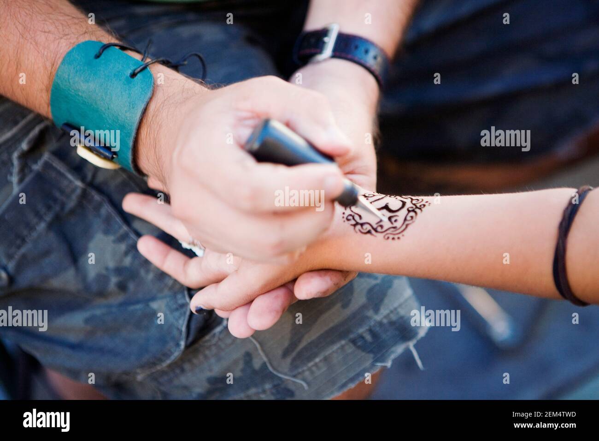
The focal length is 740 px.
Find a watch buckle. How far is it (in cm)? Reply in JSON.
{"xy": [327, 43], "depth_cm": 55.2}
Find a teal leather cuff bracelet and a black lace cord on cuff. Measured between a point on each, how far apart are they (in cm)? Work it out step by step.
Teal leather cuff bracelet: at (101, 100), depth: about 44.2 cm
Black lace cord on cuff: at (157, 60), depth: about 45.5 cm
Offset in the image plane: about 4.1 cm
Depth offset = 45.5 - 44.2 = 1.3 cm
Distance = sqrt(offset in the image plane^2 + depth offset^2) = sqrt(4.1^2 + 1.3^2) = 4.3 cm
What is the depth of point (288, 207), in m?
0.350
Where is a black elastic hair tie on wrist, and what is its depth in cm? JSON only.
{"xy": [562, 249], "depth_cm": 41.4}
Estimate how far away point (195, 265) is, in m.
0.460
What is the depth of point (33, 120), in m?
0.486
